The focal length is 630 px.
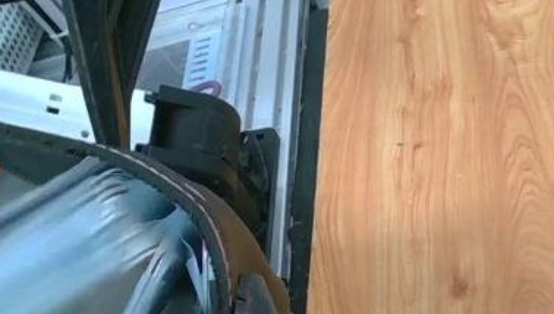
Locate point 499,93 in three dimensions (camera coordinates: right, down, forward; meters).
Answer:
(0.182, -0.051, 0.530)

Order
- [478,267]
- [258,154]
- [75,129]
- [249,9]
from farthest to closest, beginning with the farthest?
[249,9] > [258,154] > [478,267] > [75,129]

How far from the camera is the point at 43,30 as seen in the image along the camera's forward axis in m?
0.83

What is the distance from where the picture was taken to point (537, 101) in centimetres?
51.2

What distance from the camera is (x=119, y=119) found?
0.17 metres

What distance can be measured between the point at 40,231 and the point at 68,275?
0.038 feet

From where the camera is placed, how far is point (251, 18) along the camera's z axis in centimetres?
70.3

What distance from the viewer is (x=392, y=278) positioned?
474mm

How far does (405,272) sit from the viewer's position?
472mm

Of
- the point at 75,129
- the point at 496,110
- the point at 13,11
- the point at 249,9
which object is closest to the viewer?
the point at 75,129

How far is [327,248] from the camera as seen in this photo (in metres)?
0.51

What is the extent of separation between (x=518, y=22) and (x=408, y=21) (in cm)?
9.9

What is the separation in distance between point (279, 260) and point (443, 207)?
0.14 meters

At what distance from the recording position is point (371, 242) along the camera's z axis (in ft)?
1.63

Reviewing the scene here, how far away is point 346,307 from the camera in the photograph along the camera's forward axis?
0.47 meters

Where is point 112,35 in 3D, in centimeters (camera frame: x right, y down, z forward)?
(-4.6, -3.3, 17.7)

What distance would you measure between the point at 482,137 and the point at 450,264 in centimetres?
11.3

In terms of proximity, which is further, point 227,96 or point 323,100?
point 227,96

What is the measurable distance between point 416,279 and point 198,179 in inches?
7.01

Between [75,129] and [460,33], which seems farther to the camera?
[460,33]

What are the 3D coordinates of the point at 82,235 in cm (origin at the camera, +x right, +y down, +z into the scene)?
(-3.9, 1.6, 12.4)

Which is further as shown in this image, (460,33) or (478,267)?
(460,33)

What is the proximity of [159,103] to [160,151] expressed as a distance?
3.9 cm
